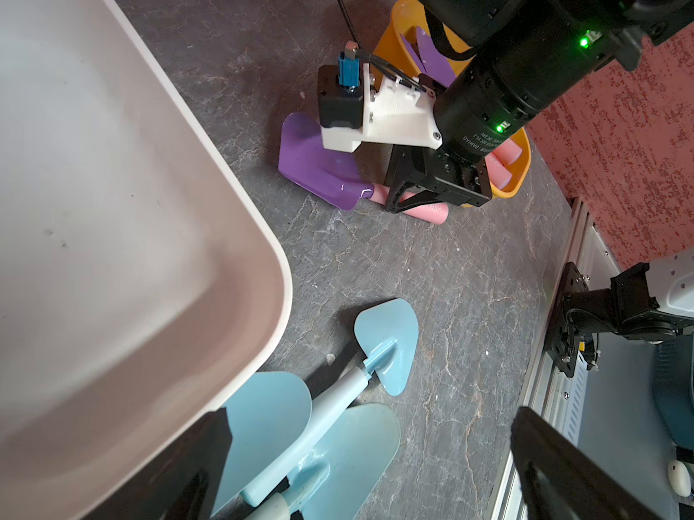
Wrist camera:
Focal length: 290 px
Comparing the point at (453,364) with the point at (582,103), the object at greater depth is the point at (582,103).
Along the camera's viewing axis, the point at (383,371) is 24.0 centimeters out.
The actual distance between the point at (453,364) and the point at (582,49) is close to 27.5 centimeters.
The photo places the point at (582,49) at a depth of 14.6 centimeters.
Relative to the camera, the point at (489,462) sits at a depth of 31.2 centimeters.
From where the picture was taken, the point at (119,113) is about 20.5 centimeters away.
